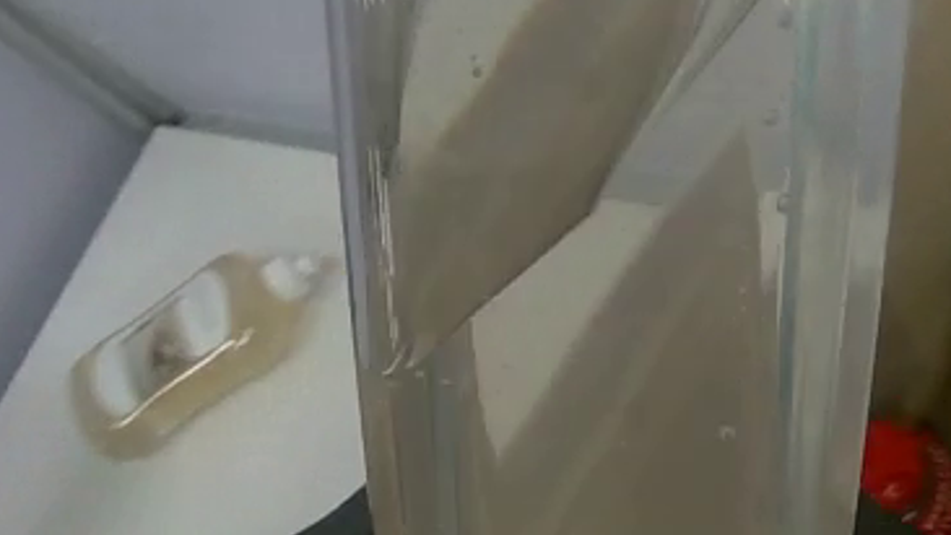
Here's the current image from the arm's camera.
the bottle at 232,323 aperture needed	8 cm
